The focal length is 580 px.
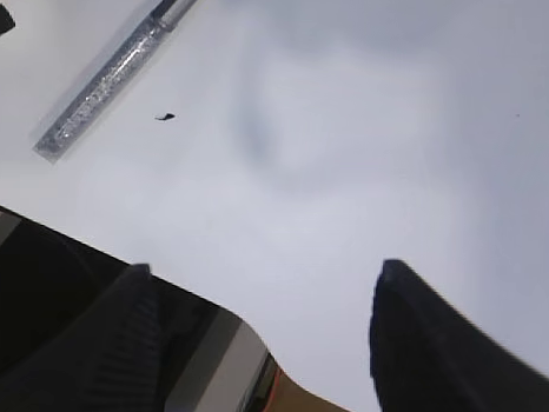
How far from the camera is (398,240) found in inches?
12.27

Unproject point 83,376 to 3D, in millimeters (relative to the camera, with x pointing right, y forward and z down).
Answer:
(-25, 79, 22)

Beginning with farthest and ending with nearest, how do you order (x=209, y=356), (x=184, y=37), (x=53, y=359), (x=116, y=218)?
(x=209, y=356) > (x=116, y=218) > (x=184, y=37) > (x=53, y=359)

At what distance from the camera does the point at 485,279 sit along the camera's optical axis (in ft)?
1.02

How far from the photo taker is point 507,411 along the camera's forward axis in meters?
0.07

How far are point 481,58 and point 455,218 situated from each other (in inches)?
3.25

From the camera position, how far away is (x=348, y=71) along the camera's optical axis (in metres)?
0.29

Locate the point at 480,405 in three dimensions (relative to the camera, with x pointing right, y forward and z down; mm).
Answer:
(25, 72, 24)

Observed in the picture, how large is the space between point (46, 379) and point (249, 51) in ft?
0.78

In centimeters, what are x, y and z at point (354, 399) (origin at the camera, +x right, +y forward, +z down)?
(4.5, 33.8, 10.8)

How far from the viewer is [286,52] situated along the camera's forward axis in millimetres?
291

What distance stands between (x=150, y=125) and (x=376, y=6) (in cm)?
13.3

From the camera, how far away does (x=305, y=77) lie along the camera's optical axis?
29.4 cm

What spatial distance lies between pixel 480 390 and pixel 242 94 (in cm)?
24.2

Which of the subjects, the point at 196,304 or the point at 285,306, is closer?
the point at 285,306

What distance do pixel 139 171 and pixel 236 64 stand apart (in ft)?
0.26

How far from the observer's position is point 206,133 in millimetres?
307

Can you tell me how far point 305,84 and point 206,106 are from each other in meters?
0.05

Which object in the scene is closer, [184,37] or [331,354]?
[184,37]

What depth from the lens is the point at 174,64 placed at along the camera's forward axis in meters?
0.30

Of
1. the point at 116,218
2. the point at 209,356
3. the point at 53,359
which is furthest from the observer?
the point at 209,356

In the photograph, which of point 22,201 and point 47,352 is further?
point 22,201

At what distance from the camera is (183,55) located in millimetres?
297
